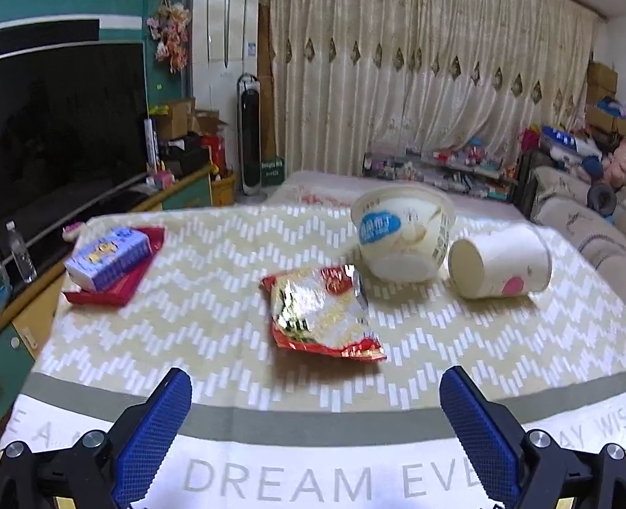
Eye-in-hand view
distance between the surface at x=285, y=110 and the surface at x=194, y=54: 96.1 centimeters
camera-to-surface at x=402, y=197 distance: 23.8 centimeters
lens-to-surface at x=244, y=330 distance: 21.6 centimeters
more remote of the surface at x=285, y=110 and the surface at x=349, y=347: The surface at x=285, y=110
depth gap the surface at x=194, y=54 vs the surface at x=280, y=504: 176.6 centimeters
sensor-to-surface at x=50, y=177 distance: 104.4 centimeters
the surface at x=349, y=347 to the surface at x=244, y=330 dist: 7.6 centimeters
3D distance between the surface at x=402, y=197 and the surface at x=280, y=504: 22.0 centimeters
